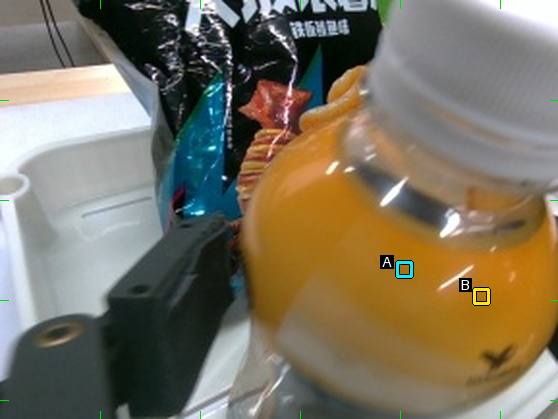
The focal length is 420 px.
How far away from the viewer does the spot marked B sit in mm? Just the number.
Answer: 63
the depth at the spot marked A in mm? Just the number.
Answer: 63
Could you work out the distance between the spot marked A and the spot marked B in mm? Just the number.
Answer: 13
